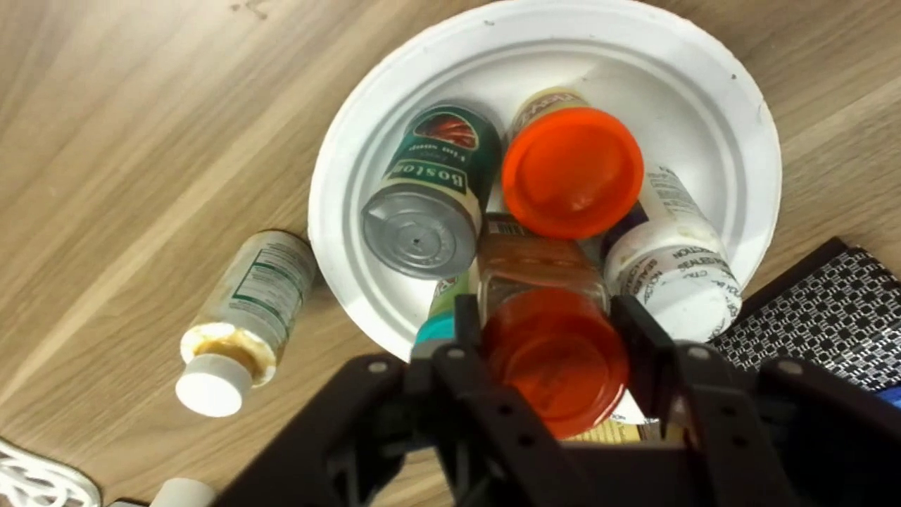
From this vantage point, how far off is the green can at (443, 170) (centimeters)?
~18.7 cm.
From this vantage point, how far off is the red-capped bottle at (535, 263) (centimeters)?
~17.7 cm.
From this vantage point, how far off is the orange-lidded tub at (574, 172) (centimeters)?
~18.8 cm.
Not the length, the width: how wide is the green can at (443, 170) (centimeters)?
~4.0 cm.
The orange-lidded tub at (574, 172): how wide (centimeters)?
~5.0 cm.
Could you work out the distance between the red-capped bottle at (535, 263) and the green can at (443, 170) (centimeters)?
~4.7 cm.
